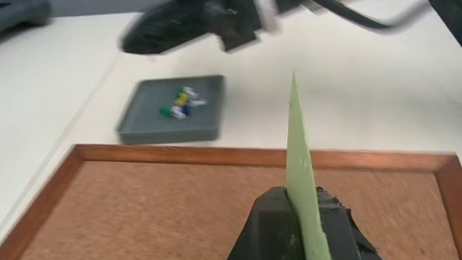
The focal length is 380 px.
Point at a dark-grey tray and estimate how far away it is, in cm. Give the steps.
Location: (144, 130)
Edges: (124, 113), (222, 107)
Size in the image = √((222 − 124)² + (113 − 107)²) = 98 px
Real size ≈ 9.0 cm
Depth = focal length × real size ÷ size in the image = 380 × 9.0 ÷ 98 = 34.9 cm
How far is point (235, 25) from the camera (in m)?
0.264
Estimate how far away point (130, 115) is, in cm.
34.8
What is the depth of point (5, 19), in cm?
52.7
